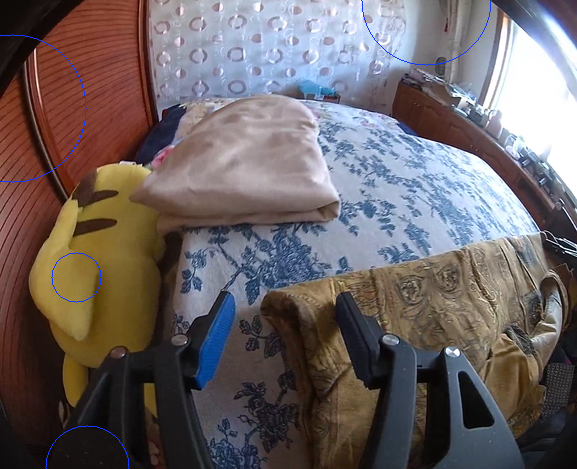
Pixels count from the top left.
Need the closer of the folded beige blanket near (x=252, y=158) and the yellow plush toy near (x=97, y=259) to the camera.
the folded beige blanket
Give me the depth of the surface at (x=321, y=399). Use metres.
about 0.089 m
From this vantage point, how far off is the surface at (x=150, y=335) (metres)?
about 0.255 m
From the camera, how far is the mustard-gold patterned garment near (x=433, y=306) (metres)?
about 0.125 m
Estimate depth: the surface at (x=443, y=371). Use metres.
about 0.053 m
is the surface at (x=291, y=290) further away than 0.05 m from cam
yes
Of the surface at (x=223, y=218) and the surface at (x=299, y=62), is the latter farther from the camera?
yes
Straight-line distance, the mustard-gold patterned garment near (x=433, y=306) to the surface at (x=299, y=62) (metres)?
about 2.056 m
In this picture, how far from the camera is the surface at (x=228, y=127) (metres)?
about 0.206 m
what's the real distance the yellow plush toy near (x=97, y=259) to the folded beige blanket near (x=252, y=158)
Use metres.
about 0.256 m
